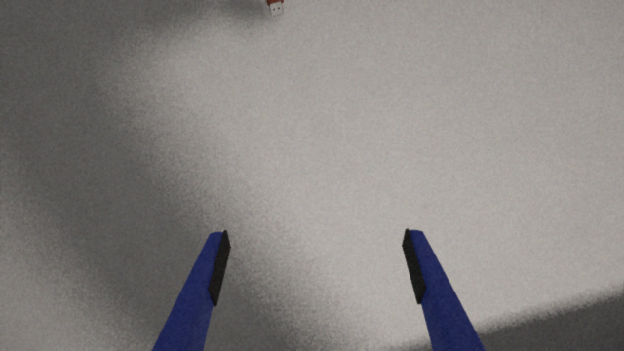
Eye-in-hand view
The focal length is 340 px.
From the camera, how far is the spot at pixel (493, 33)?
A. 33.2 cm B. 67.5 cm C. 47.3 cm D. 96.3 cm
A.
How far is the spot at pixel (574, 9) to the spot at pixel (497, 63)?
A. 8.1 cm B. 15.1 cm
A.
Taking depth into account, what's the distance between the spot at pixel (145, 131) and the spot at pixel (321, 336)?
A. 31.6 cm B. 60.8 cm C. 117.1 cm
A.
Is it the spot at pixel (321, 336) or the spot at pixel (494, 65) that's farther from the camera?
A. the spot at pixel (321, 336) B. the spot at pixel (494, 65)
A.
